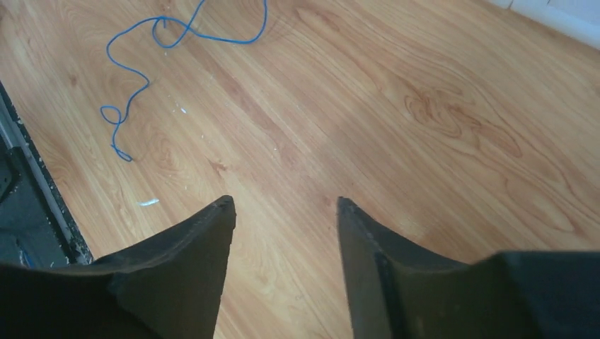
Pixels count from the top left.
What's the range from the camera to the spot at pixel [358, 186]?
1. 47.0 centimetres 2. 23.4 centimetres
2
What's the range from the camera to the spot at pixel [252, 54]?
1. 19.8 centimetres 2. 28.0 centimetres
2
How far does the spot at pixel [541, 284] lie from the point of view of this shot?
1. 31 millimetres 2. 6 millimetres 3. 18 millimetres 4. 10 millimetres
1
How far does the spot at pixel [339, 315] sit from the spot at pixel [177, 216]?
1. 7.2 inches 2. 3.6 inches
1
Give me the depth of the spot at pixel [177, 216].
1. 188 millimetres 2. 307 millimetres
2
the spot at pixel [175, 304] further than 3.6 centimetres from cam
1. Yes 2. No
1
